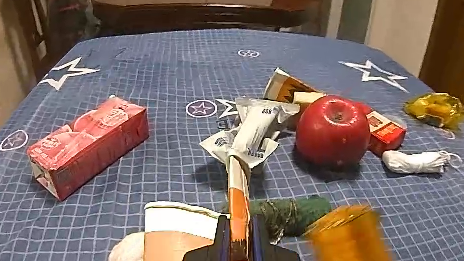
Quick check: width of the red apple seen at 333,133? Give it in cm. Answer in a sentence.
Width-wise, the red apple seen at 333,133 comes in at 7.8 centimetres.
